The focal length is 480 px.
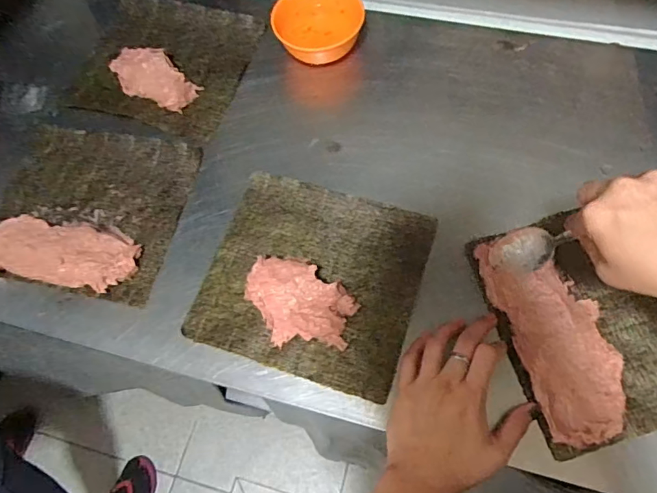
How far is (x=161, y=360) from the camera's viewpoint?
44.5cm

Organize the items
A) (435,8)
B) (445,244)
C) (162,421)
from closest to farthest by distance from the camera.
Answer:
1. (445,244)
2. (435,8)
3. (162,421)

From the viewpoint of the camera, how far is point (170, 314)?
0.459 m

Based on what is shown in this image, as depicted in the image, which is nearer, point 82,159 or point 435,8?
point 82,159

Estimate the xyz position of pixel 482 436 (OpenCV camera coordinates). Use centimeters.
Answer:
(12.0, 14.8, 37.0)

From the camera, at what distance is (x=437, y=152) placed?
0.523m

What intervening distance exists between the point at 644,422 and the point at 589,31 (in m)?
0.441

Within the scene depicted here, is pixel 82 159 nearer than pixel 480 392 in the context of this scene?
No

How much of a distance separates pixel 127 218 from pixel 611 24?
605 millimetres

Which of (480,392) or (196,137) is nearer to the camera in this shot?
(480,392)

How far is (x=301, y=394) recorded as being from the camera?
425 millimetres

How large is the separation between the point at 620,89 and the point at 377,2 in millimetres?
304

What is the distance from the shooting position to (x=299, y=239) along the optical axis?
0.483 m

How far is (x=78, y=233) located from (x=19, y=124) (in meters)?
0.172

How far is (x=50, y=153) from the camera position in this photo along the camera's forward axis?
1.777ft

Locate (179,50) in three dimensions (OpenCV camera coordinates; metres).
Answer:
(-0.181, -0.239, 0.589)

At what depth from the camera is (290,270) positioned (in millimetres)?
440

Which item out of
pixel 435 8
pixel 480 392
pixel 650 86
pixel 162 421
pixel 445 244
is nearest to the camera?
pixel 480 392

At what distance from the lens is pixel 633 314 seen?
424 millimetres

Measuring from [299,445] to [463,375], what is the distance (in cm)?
88.6

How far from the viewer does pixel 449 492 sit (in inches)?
13.99

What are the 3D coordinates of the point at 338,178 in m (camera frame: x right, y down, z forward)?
(0.010, -0.071, 0.505)

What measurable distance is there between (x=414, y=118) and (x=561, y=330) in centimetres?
27.4
